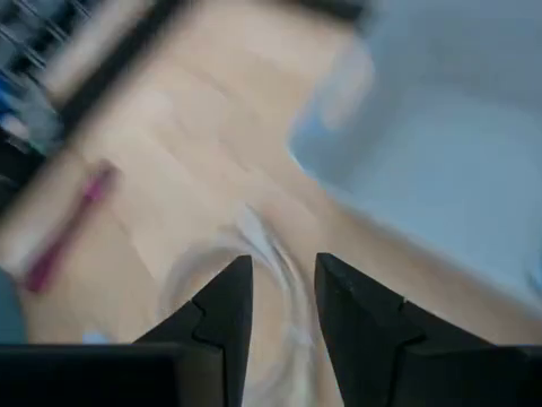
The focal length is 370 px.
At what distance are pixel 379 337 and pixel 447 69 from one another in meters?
0.269

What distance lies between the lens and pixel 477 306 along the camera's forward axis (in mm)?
228

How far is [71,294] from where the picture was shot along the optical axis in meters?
0.372

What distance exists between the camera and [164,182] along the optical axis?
0.379 m

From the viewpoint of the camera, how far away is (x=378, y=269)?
0.850 ft

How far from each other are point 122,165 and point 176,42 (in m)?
0.185

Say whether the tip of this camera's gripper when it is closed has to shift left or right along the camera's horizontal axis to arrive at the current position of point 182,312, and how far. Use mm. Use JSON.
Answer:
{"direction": "left", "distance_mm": 20}

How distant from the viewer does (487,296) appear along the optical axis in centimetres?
22.8

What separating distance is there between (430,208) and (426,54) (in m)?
0.113

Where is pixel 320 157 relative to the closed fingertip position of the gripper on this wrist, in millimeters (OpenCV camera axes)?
(31, -51, 151)

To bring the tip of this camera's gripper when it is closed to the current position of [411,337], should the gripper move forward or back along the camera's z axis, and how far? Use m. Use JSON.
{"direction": "back", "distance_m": 0.049}

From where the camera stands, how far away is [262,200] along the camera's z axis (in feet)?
1.050

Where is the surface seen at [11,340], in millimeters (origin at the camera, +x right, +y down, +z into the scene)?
(-262, 139, 347)

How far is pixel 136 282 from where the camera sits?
34.3 cm

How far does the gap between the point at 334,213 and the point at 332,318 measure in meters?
0.204

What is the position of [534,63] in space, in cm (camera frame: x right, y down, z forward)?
(16.0, -8.5, 23.1)

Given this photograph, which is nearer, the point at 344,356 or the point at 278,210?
the point at 344,356

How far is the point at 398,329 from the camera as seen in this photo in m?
0.064

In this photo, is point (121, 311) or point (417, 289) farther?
point (121, 311)

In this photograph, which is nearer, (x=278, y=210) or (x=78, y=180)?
(x=278, y=210)

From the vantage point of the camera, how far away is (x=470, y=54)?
0.254 metres

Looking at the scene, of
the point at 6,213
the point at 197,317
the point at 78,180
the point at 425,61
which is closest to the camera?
the point at 197,317

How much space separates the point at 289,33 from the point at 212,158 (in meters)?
0.159

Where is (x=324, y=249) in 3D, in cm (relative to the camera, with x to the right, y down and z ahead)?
(4.0, 3.5, 28.1)

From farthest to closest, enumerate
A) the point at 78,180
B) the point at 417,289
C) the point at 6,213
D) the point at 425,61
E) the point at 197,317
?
the point at 6,213 > the point at 78,180 > the point at 425,61 > the point at 417,289 > the point at 197,317

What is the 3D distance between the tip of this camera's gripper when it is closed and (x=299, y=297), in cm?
16.9

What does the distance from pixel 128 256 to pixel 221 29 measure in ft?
0.955
